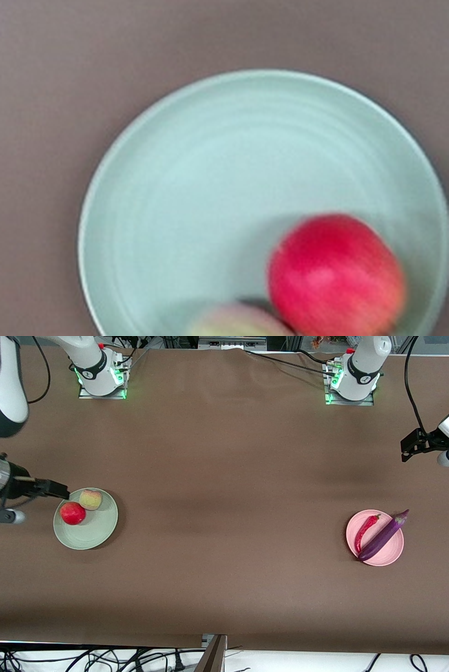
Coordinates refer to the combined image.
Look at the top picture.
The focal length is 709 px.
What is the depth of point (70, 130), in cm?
45.3
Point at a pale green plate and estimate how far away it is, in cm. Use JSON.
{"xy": [206, 181], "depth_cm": 44.7}
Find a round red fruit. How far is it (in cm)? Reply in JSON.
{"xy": [334, 280], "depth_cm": 38.7}
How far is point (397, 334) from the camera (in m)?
0.44
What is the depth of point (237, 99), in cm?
42.6
